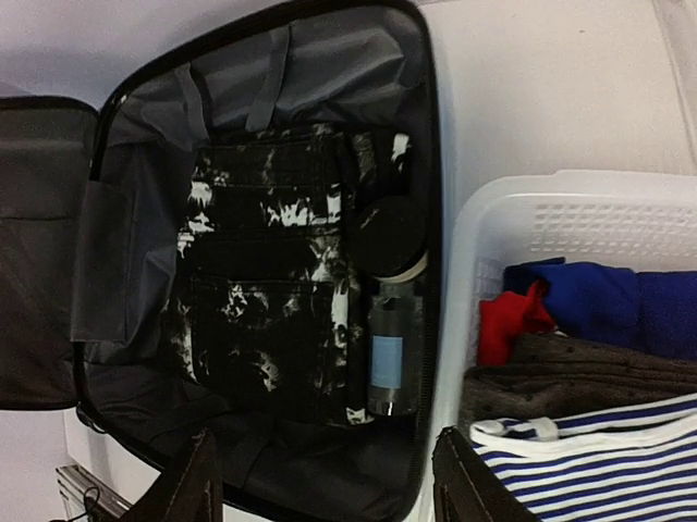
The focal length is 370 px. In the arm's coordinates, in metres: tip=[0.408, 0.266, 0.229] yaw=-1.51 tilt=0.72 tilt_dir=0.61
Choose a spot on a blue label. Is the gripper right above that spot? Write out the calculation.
Blue label: at (389, 359)
Where the gripper would land: (430, 377)
Offset right in the picture ≈ -0.041 m
Offset up in the picture ≈ 0.003 m
Picture right, in the arm's axes = (cos(yaw), sin(yaw)) = (cos(-1.51), sin(-1.51)) = (0.061, -0.998)
Picture up, in the arm's axes = (-sin(yaw), cos(yaw)) = (0.998, 0.061)
Move = offset right * picture right + offset up * picture up = -0.041 * (0.061, -0.998) + 0.003 * (0.998, 0.061) = (0.000, 0.041) m
Target = tip + move = (0.408, 0.266) + (0.000, 0.041) = (0.408, 0.307) m
Distance to move = sqrt(0.000^2 + 0.041^2) = 0.041 m
Lined up (within 0.02 m)? 0.041 >= 0.02, so no
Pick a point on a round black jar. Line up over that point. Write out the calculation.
Round black jar: at (390, 234)
Where the gripper would land: (430, 377)
Offset right in the picture ≈ -0.032 m
Offset up in the picture ≈ 0.094 m
Picture right, in the arm's axes = (cos(yaw), sin(yaw)) = (cos(-1.51), sin(-1.51)) = (0.061, -0.998)
Picture up, in the arm's axes = (-sin(yaw), cos(yaw)) = (0.998, 0.061)
Move = offset right * picture right + offset up * picture up = -0.032 * (0.061, -0.998) + 0.094 * (0.998, 0.061) = (0.092, 0.038) m
Target = tip + move = (0.408, 0.266) + (0.092, 0.038) = (0.500, 0.304) m
Distance to move = sqrt(0.092^2 + 0.038^2) = 0.100 m
Lined up before the move (within 0.02 m)? 0.100 >= 0.02, so no
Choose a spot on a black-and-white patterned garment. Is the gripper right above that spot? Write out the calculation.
Black-and-white patterned garment: at (272, 283)
Where the gripper would land: (430, 377)
Offset right in the picture ≈ -0.141 m
Offset up in the picture ≈ 0.065 m
Picture right, in the arm's axes = (cos(yaw), sin(yaw)) = (cos(-1.51), sin(-1.51)) = (0.061, -0.998)
Picture up, in the arm's axes = (-sin(yaw), cos(yaw)) = (0.998, 0.061)
Move = offset right * picture right + offset up * picture up = -0.141 * (0.061, -0.998) + 0.065 * (0.998, 0.061) = (0.056, 0.145) m
Target = tip + move = (0.408, 0.266) + (0.056, 0.145) = (0.464, 0.411) m
Distance to move = sqrt(0.056^2 + 0.145^2) = 0.155 m
Lined up (within 0.02 m)? 0.155 >= 0.02, so no
